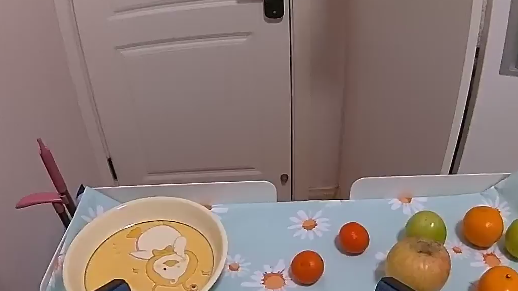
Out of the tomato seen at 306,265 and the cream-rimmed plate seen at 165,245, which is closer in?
tomato
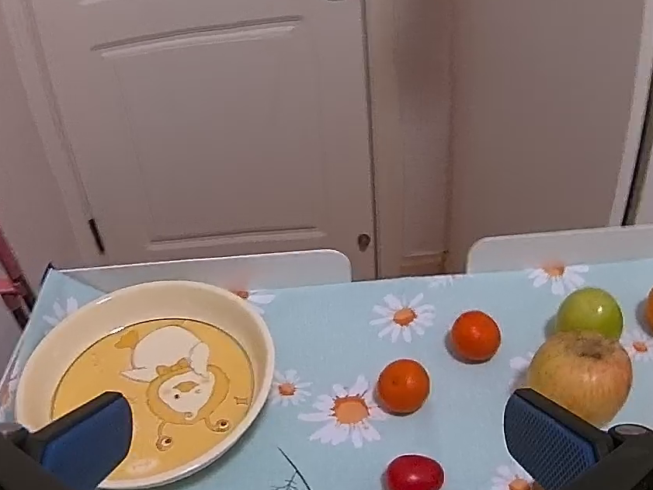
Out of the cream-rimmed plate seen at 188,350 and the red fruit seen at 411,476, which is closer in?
red fruit
